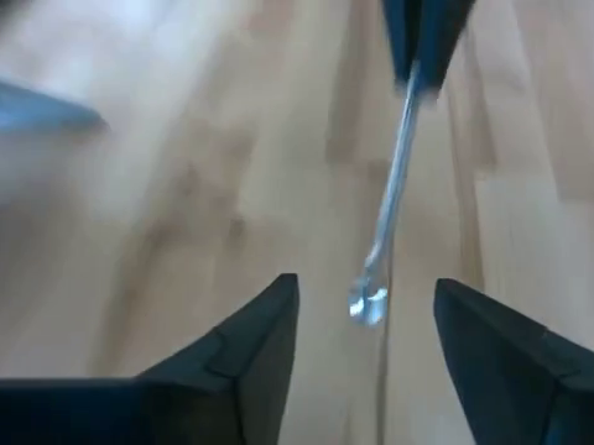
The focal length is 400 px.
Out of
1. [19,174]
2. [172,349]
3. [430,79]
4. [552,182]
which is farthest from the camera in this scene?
[19,174]

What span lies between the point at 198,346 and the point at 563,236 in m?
0.192

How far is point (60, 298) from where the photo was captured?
209 millimetres

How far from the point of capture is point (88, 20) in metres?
0.363

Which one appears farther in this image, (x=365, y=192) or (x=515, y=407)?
(x=365, y=192)

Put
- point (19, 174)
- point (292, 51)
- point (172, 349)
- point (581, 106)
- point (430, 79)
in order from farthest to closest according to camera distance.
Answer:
1. point (292, 51)
2. point (19, 174)
3. point (581, 106)
4. point (172, 349)
5. point (430, 79)

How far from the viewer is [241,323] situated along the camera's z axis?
7.8 centimetres

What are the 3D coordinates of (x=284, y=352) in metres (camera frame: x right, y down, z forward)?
(-0.003, 0.028, 0.087)

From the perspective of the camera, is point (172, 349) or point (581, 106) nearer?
point (172, 349)

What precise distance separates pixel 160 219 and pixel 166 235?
1.2 centimetres

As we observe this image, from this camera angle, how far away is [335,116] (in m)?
0.258

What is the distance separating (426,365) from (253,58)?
9.65 inches

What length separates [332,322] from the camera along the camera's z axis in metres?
0.182

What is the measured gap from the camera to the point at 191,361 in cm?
6.4

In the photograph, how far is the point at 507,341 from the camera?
2.63 inches

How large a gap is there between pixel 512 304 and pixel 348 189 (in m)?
0.102

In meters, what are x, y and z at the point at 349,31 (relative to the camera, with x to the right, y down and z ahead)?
(0.041, -0.149, 0.309)

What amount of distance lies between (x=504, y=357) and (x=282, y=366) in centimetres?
4.5

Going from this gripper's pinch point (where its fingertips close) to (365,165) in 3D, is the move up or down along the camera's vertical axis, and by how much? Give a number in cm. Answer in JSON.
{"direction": "up", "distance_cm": 5.4}

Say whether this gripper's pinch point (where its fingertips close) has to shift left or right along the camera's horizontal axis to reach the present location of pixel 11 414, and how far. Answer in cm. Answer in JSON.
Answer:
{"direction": "left", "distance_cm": 4.5}

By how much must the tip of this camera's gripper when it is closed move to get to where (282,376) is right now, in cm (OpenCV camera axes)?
(-2.3, 1.4, -2.0)

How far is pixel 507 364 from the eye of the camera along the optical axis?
6.7cm

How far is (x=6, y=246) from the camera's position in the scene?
0.233m

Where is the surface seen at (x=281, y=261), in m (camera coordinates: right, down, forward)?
(-0.007, 0.020, 0.203)

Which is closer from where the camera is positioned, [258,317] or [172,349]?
[258,317]

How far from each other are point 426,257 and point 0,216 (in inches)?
9.52

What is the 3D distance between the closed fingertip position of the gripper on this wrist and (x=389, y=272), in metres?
0.087
